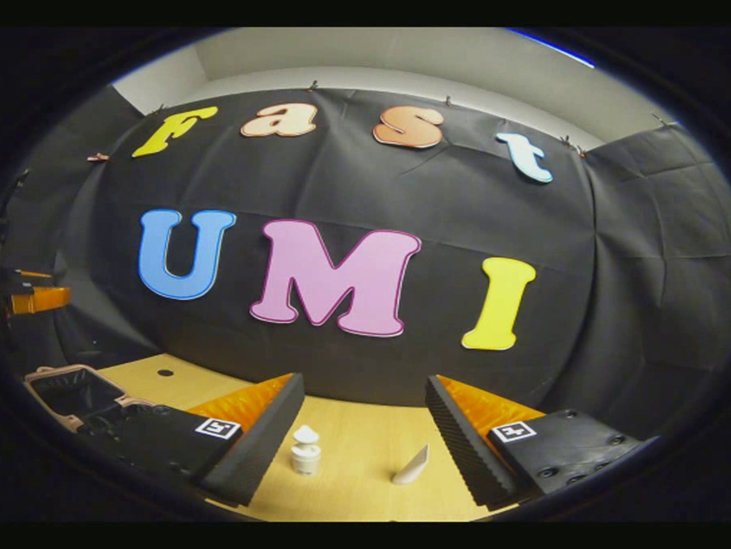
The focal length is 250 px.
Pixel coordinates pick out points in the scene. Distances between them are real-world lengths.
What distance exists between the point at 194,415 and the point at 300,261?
1.684ft

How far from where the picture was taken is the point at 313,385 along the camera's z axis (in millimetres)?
593

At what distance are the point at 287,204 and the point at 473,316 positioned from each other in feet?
1.863

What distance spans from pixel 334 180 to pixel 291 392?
1.829 feet

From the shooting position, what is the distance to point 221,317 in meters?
0.566

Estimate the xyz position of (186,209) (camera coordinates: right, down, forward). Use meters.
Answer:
(-0.526, -0.234, 0.539)

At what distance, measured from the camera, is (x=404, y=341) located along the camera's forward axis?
58.0cm

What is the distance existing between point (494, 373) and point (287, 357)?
23.59 inches

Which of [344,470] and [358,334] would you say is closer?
[344,470]

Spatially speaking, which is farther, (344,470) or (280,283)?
(280,283)

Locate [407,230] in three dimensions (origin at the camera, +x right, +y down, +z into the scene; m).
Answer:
(0.099, -0.120, 0.565)

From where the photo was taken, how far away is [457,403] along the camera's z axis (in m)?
0.098

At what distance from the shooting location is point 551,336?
589mm

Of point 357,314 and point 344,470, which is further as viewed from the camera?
point 357,314

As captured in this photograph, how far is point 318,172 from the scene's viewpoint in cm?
55.6

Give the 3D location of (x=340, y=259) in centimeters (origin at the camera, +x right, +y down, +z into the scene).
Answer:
(-5.7, -4.1, 56.5)

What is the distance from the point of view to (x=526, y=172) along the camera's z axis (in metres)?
0.565

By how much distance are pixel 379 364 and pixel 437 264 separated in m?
0.316

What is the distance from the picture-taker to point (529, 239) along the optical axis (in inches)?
22.49

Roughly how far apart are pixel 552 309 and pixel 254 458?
32.40 inches

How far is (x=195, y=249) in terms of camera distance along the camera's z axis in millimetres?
543
